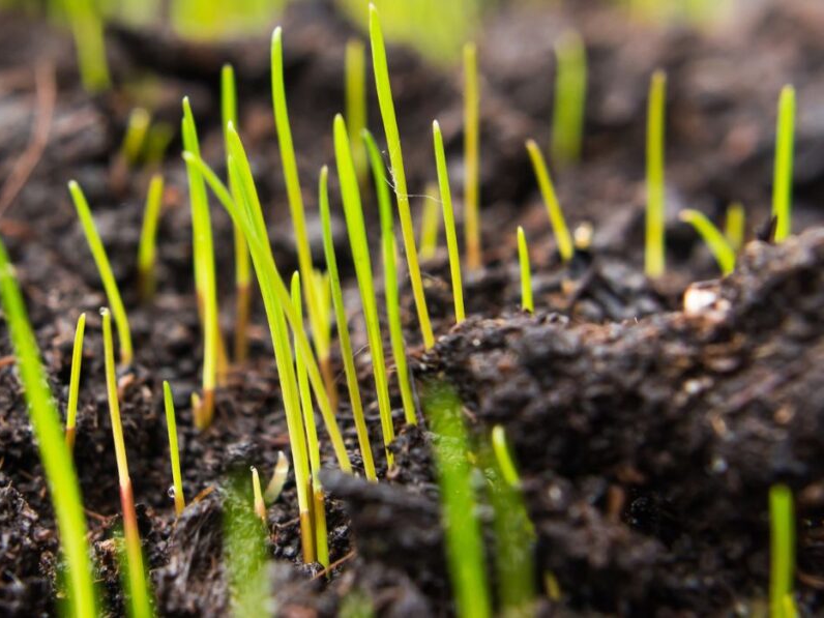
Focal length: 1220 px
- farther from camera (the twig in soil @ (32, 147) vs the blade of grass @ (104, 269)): twig in soil
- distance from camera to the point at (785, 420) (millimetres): 116
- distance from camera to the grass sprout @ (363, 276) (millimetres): 131
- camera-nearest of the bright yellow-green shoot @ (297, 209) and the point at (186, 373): bright yellow-green shoot @ (297, 209)
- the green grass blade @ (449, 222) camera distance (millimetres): 130
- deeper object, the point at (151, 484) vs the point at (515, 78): point at (515, 78)
